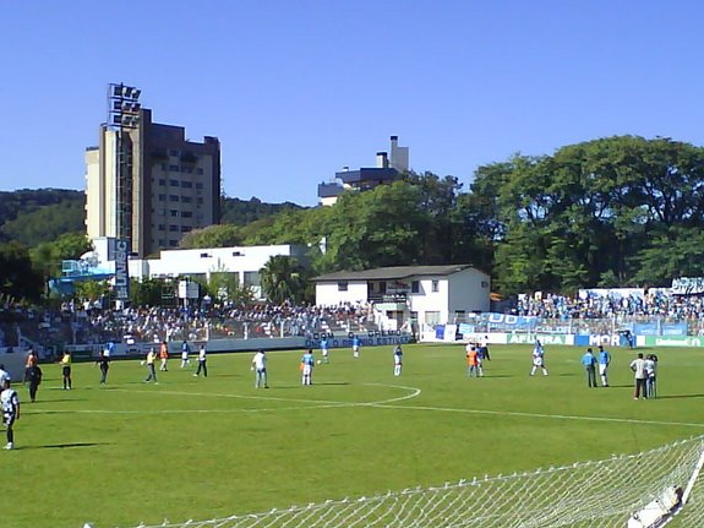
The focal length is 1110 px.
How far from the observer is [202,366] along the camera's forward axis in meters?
46.9

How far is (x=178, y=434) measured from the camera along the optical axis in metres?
25.2

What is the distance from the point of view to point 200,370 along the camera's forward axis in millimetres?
48944

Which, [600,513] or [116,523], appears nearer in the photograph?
[600,513]

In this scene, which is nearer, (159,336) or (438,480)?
(438,480)

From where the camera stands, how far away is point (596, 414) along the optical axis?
27816 millimetres

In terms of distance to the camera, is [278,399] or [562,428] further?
[278,399]

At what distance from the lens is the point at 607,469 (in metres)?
13.4

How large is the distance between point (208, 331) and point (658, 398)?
43368mm

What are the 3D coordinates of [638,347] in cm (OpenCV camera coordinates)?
(1795, 520, 6797)

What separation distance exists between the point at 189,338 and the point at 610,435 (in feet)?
162

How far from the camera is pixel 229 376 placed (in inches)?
1853

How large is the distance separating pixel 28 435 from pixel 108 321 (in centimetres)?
4760

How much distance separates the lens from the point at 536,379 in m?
41.6

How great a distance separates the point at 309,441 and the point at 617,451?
649 cm

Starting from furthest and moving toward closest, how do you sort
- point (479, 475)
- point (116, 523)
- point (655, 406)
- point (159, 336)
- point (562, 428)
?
point (159, 336), point (655, 406), point (562, 428), point (479, 475), point (116, 523)

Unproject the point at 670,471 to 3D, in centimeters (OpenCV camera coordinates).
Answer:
(323, 210, 1093)

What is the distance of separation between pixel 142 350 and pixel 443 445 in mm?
46923

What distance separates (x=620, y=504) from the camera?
6981 millimetres

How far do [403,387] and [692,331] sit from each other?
113 ft

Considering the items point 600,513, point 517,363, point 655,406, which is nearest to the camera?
point 600,513

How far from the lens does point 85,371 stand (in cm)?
5166

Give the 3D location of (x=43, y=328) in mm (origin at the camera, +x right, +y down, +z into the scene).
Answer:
(-17626, 3789, 65214)
